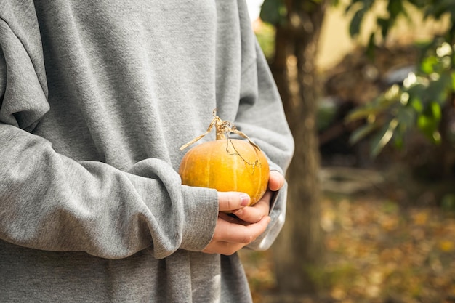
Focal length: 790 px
Prompt: Distance of the green leaf located at [383, 136] relative to the small pumpkin located at [226, 163] (meters)?
Response: Approx. 0.89 meters.

Prompt: The green leaf located at [383, 136] and the small pumpkin located at [226, 163]: which one is nearer to the camera?
Response: The small pumpkin.

